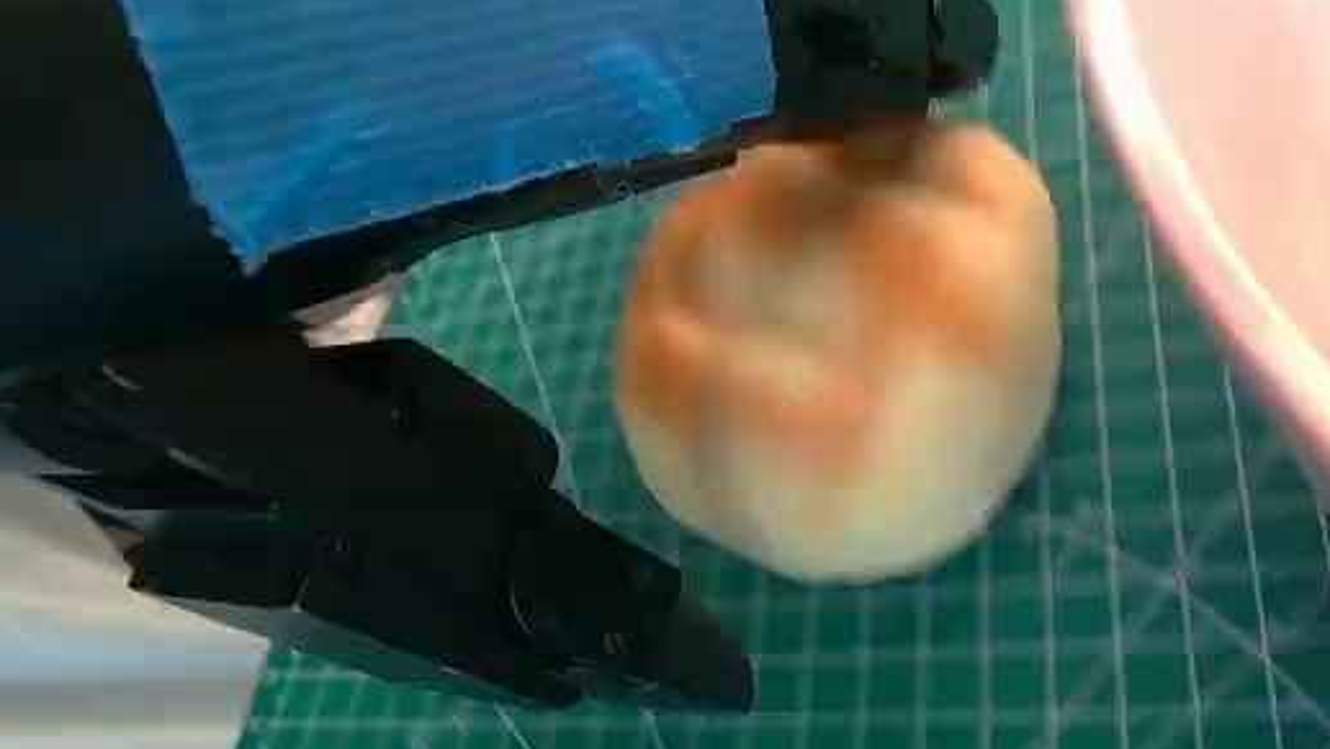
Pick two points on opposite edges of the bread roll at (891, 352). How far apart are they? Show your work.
Physical size ≈ 6.7 cm
Edge pixels: (617, 362), (1060, 346)
Size in the image = √((1060 − 617)² + (362 − 346)²) = 443 px
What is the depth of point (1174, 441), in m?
0.155
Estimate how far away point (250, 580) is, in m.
0.078
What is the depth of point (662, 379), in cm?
14.8
